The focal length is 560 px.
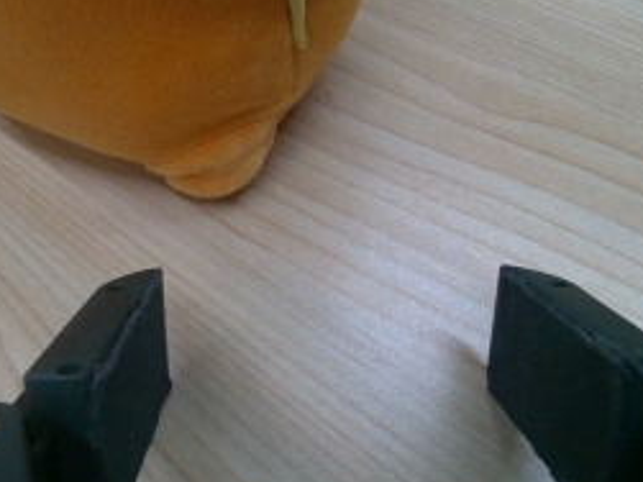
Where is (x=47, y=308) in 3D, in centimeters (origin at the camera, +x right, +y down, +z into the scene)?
(-5.8, 1.4, 11.3)

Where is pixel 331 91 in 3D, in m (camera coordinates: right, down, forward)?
(0.002, -0.040, 0.151)

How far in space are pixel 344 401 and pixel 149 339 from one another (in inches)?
1.72

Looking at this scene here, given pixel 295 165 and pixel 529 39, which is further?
pixel 529 39

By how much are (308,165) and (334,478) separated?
0.072 metres

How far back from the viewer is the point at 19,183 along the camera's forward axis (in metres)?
0.130

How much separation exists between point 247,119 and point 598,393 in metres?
0.076

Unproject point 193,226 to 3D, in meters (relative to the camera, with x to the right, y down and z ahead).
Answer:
(-0.029, -0.003, 0.126)

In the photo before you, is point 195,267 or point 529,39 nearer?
point 195,267

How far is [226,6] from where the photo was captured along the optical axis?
0.087 m

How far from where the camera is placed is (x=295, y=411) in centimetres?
10.5

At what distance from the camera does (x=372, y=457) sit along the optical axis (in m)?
0.101

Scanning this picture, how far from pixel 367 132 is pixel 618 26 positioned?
87 millimetres

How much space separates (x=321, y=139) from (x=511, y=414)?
3.09 inches

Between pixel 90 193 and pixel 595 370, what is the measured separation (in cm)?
11.0

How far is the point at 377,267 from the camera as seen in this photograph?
123 millimetres

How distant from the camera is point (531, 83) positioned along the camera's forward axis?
6.19 inches

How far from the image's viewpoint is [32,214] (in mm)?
125

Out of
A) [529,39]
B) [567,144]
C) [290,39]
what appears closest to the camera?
[290,39]

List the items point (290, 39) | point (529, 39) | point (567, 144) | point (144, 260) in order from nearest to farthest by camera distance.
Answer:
point (290, 39) → point (144, 260) → point (567, 144) → point (529, 39)

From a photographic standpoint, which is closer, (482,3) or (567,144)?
(567,144)

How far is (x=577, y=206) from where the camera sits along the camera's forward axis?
13.5 centimetres

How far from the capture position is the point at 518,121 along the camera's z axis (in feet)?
0.489
